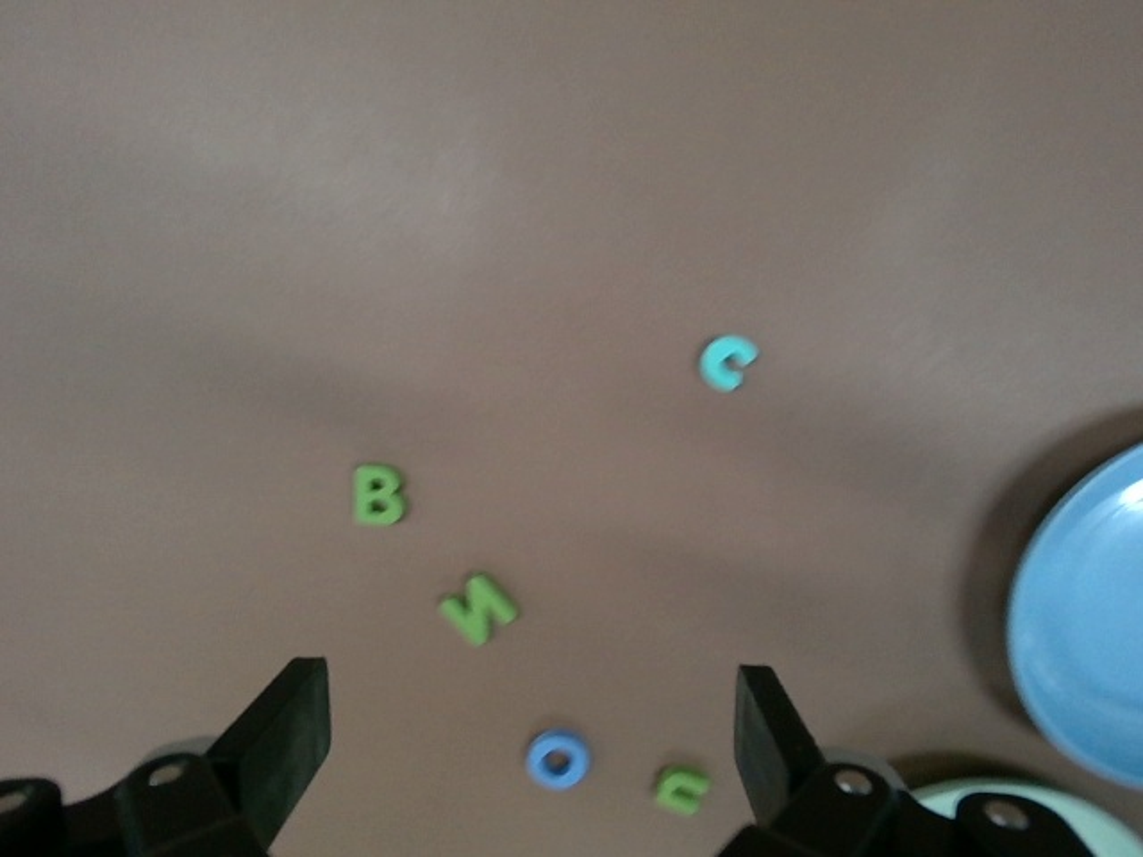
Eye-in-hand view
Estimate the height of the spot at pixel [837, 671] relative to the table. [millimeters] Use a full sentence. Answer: Relative to the table, the height of the spot at pixel [837, 671] is 0 mm.
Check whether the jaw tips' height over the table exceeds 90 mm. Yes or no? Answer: Yes.
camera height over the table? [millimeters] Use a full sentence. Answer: The lens's height over the table is 351 mm.
